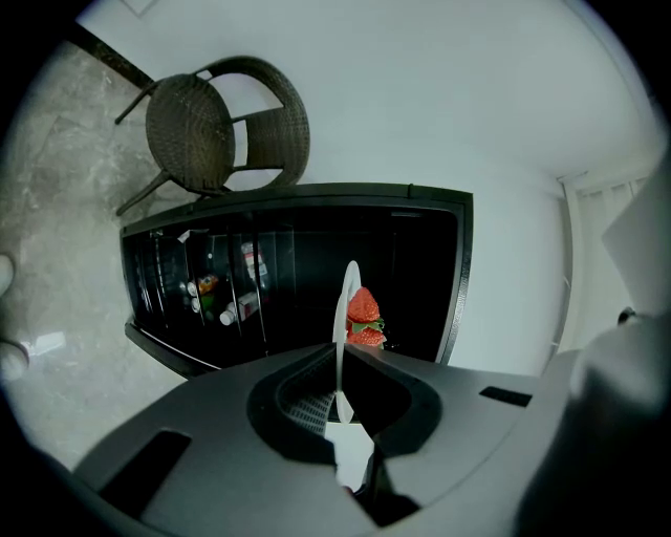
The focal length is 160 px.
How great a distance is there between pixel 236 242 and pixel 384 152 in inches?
31.88

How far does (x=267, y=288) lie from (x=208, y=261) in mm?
317

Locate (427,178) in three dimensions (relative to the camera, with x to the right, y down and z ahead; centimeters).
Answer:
(47.2, -46.3, 69.0)

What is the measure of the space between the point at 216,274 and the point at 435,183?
113.5 centimetres

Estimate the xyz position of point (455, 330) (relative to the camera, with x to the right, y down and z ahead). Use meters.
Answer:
(0.209, 0.111, 0.228)

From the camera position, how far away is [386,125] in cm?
65.0

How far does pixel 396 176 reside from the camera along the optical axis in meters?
0.706

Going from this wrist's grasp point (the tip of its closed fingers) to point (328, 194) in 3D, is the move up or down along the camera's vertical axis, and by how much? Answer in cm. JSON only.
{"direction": "up", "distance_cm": 15.8}

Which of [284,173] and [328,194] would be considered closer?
[328,194]

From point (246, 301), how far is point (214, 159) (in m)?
0.522

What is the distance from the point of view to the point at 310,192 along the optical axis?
21.5 cm

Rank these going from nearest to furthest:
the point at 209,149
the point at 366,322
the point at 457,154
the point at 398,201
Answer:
the point at 366,322 → the point at 398,201 → the point at 209,149 → the point at 457,154

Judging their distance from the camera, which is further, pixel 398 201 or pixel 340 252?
pixel 340 252

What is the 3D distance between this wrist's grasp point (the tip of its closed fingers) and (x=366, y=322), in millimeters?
32

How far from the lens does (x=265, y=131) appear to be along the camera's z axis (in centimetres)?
49.9

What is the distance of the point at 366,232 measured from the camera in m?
0.498

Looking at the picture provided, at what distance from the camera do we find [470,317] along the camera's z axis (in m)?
0.748

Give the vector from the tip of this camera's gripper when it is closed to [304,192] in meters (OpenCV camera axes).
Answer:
(-0.054, -0.164, 0.105)

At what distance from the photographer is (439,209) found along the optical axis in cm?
20.1

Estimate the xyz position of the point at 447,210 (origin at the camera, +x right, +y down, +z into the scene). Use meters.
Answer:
(0.165, -0.086, 0.199)

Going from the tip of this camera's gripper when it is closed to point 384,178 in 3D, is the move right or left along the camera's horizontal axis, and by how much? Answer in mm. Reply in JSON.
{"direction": "right", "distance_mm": 233}

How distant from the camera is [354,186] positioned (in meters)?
0.208

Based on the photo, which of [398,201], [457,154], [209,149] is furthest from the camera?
[457,154]

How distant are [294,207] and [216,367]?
39.0 cm

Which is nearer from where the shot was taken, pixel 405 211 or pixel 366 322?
pixel 366 322

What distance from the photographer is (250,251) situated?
516 mm

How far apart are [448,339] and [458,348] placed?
86.5 centimetres
